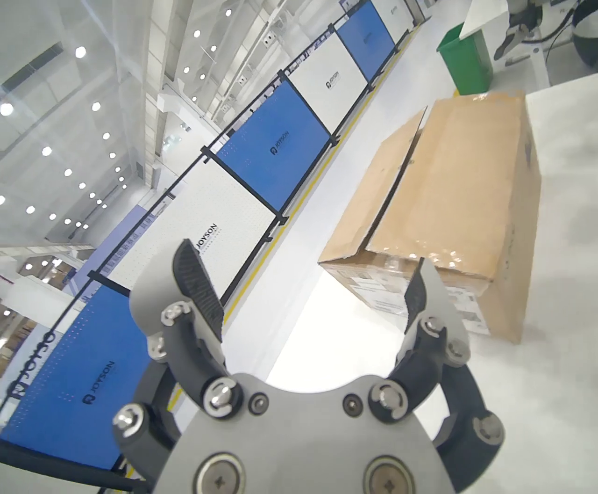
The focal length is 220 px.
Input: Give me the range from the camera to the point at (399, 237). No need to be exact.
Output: ~24cm
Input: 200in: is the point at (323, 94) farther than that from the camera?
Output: no
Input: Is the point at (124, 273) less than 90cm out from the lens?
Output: no
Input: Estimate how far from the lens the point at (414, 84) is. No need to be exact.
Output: ~257cm
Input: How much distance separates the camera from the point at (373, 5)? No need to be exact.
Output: ~352cm
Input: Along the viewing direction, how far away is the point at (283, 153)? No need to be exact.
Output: ~273cm
